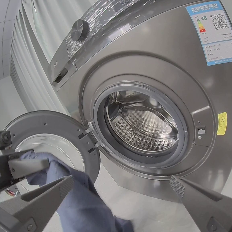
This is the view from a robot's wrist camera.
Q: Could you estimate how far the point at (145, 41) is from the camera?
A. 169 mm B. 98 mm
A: A
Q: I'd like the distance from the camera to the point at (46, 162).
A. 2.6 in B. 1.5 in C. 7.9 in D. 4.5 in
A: D
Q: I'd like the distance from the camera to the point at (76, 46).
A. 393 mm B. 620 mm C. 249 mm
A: C
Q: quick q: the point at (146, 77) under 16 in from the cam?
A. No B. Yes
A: B
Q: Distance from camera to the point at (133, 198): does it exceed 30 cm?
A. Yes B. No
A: A
